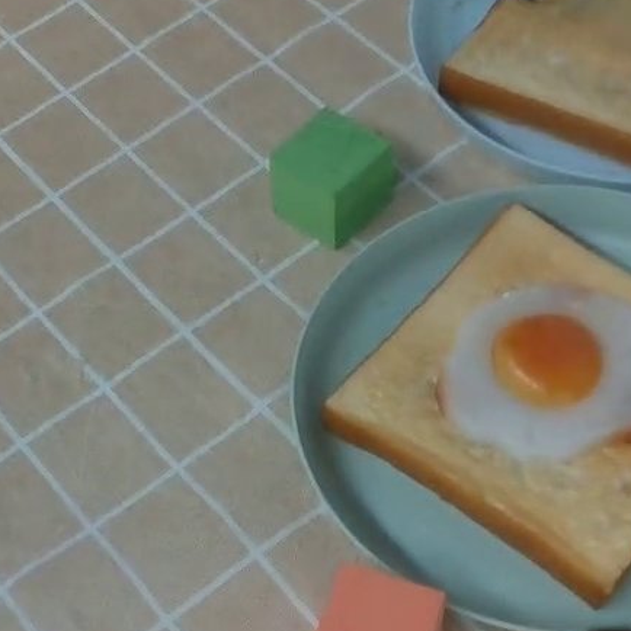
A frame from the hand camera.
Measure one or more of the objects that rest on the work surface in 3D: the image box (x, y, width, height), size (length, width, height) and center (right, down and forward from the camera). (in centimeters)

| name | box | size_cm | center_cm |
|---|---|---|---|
| green block | [269, 109, 128, 140] | [3.8, 3.7, 3.6] | [0.6, -5.2, 54.9] |

